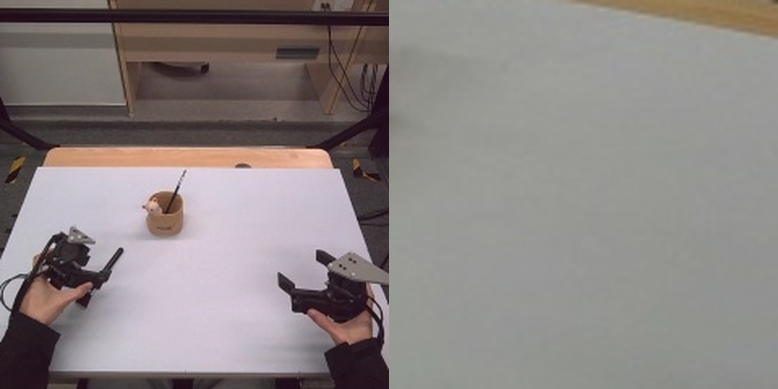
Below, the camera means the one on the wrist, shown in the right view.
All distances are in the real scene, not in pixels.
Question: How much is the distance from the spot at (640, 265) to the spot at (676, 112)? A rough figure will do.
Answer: Around 4 in.

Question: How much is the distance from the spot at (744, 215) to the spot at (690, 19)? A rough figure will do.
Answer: Around 9 in.

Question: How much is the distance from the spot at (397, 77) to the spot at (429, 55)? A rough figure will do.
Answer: Around 1 in.

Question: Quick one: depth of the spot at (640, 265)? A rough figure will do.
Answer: Around 11 in.

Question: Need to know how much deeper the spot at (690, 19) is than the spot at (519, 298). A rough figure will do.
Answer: Around 9 in.

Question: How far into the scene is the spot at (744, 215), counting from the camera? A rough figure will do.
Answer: Around 12 in.

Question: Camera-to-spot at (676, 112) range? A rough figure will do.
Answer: Around 15 in.

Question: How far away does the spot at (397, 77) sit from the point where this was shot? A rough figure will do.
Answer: Around 16 in.

